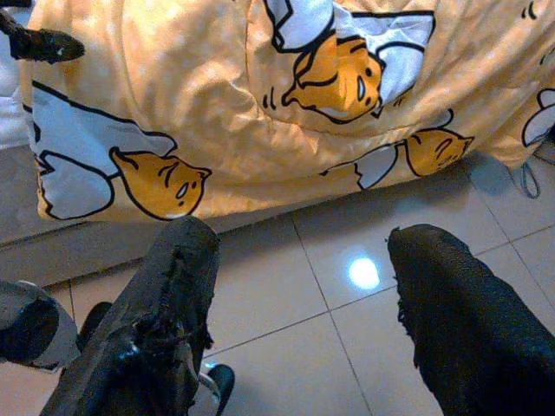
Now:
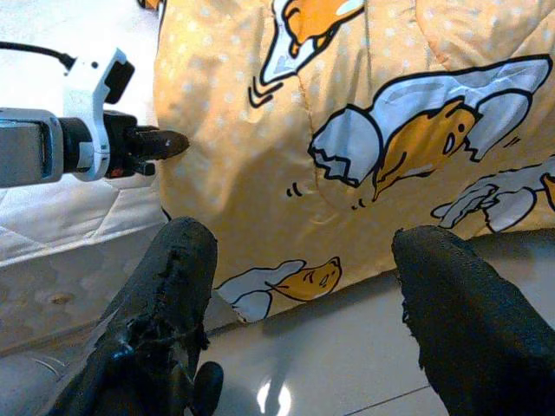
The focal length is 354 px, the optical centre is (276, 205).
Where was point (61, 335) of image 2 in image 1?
out of view
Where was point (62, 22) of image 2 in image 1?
out of view
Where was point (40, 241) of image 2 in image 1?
out of view
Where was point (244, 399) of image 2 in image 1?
hidden
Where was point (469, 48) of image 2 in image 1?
out of view
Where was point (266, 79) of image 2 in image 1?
out of view
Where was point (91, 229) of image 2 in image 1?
out of view
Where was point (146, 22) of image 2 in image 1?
out of view
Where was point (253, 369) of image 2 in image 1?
hidden
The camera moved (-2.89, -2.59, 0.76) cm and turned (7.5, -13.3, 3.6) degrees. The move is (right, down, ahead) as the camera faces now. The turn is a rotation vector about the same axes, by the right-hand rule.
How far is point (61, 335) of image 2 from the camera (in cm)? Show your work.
In image 1: out of view, so can't triangulate
Depth by eye ≈ 61.9 cm
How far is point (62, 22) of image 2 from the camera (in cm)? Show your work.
In image 1: out of view, so can't triangulate
Depth by eye ≈ 54.7 cm
